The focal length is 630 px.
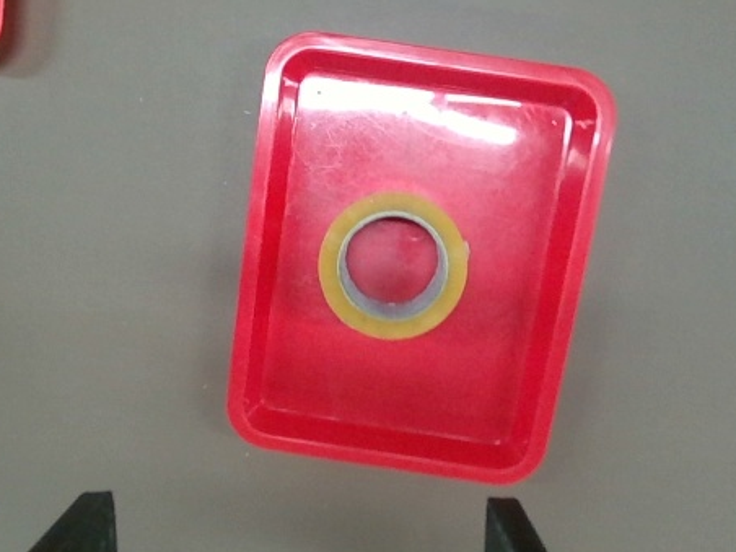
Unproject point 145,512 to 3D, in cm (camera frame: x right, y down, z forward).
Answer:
(-20.3, 21.6, 56.4)

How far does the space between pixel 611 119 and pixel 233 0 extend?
0.303 m

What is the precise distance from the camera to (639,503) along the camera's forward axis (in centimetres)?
54.9

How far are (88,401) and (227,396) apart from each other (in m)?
0.136

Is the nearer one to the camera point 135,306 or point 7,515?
point 135,306

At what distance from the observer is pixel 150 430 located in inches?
21.70

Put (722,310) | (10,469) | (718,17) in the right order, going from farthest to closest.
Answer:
(10,469) → (722,310) → (718,17)

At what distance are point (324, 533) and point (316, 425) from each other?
0.107 m

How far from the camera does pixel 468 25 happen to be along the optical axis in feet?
1.606

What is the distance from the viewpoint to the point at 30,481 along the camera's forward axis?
0.561 m

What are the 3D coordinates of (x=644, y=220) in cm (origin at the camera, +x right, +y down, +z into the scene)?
(22.1, -4.4, 51.0)

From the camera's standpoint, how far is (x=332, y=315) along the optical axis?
530 mm

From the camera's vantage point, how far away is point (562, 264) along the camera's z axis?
50.2 centimetres

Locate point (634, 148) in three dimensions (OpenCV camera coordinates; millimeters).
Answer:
(209, -100, 501)

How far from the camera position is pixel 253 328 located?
0.511m

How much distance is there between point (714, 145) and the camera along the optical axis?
0.499m

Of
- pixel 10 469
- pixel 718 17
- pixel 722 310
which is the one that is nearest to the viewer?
pixel 718 17

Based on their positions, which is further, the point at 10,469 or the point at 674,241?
the point at 10,469

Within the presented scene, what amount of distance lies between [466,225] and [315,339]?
15.8 centimetres

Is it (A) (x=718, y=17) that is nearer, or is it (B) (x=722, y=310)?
(A) (x=718, y=17)

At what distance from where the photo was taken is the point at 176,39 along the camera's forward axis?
49.6 centimetres

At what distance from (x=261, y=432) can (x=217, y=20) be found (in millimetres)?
333

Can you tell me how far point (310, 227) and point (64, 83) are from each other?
0.231 meters
